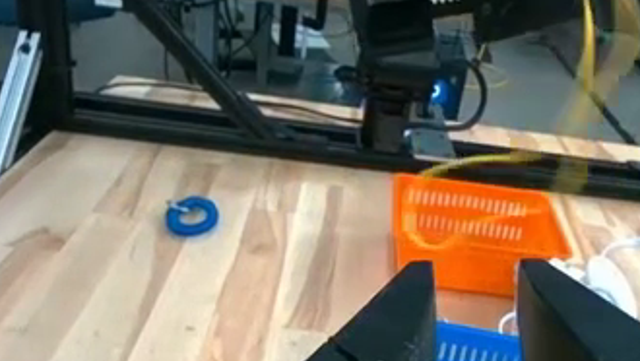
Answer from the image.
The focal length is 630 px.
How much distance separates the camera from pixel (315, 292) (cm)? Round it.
52
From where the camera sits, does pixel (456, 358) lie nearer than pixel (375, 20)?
no
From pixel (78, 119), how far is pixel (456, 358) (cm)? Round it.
51
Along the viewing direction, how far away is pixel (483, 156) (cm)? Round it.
76
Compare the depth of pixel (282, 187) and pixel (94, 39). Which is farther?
pixel (94, 39)
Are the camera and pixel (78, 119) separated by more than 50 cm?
yes
